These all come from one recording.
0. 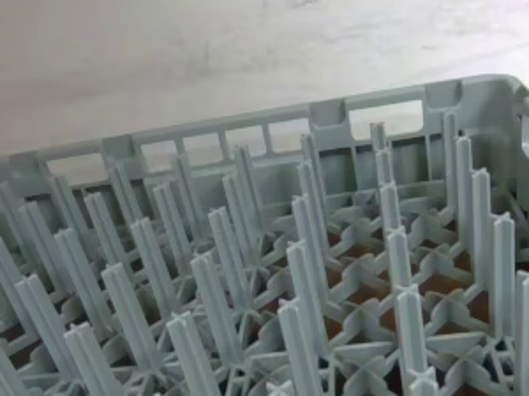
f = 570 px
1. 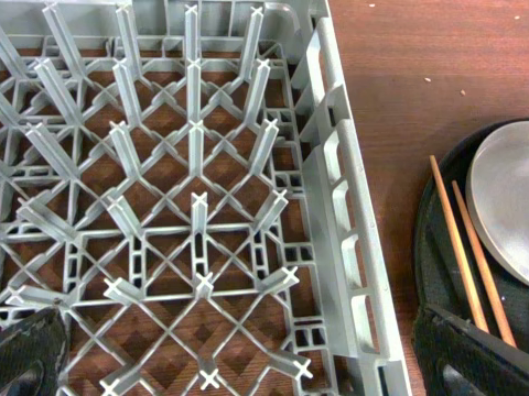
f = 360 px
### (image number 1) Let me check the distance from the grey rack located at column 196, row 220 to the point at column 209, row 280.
0.047 m

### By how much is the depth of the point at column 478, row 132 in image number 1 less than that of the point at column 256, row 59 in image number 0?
0.201 m

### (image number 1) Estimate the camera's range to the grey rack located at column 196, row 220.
0.270 m

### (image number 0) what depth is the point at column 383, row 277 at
0.407 m

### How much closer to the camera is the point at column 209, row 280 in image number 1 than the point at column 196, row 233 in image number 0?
0.221 m

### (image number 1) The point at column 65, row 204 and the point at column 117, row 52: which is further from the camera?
The point at column 117, row 52

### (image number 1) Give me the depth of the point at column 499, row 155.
0.394 m

